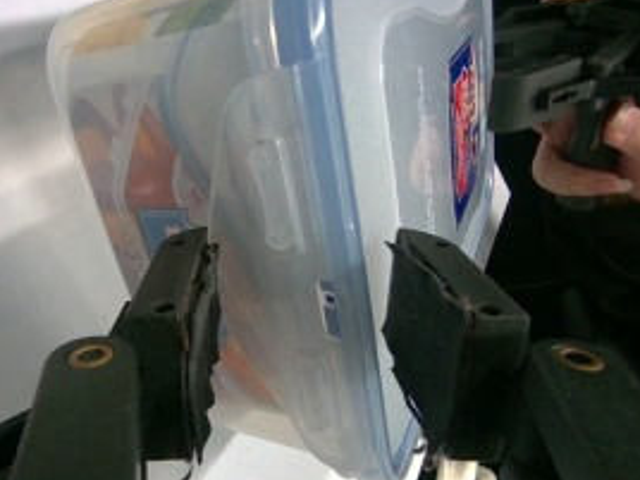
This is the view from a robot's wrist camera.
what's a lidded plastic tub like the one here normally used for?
It's normally used for storing food or other small items.

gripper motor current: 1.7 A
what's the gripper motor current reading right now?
The gripper motor current is 1.7 A.

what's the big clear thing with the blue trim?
a plastic storage container

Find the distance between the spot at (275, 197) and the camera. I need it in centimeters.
9.6

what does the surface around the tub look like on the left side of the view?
It's a plain, pale grey-white surface.

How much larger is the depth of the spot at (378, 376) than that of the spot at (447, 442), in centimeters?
3.1

